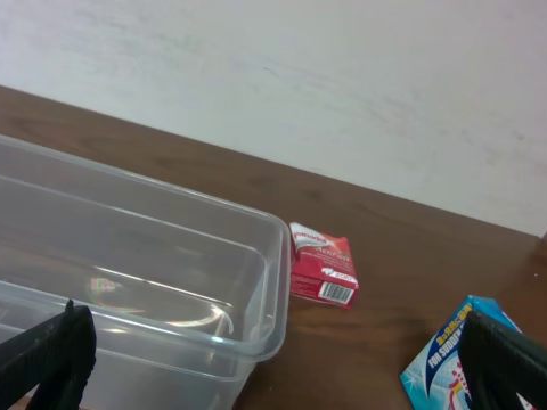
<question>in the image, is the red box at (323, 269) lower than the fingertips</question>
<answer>no</answer>
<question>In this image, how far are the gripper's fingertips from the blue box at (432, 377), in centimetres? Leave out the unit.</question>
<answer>23.5</answer>
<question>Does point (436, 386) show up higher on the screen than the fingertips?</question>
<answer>no</answer>
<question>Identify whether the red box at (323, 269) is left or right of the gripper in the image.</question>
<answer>right</answer>
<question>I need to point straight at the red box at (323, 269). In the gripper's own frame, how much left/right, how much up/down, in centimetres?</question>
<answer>4.4 right, then 13.6 down</answer>
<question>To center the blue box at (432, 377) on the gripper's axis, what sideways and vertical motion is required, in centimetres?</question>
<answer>11.6 right, then 16.1 down</answer>
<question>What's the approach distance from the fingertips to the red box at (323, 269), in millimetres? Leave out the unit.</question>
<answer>229</answer>
